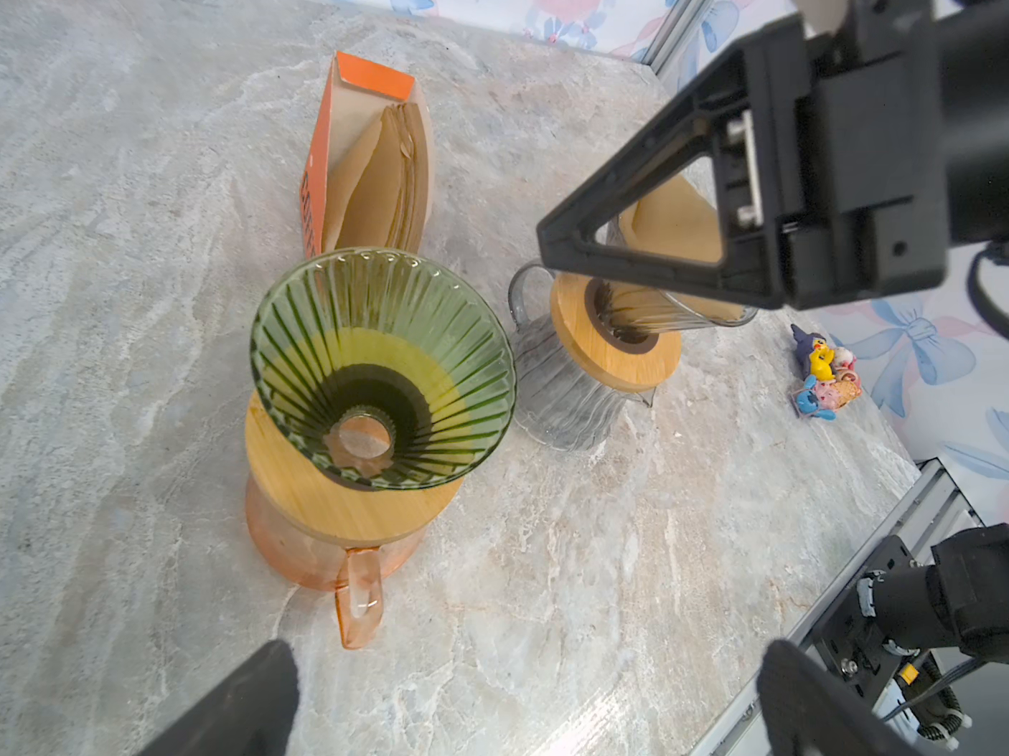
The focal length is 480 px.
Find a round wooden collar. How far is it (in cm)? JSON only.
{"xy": [355, 518], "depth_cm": 20.4}
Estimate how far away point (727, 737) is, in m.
0.351
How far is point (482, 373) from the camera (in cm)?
21.3
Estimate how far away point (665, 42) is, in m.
0.810
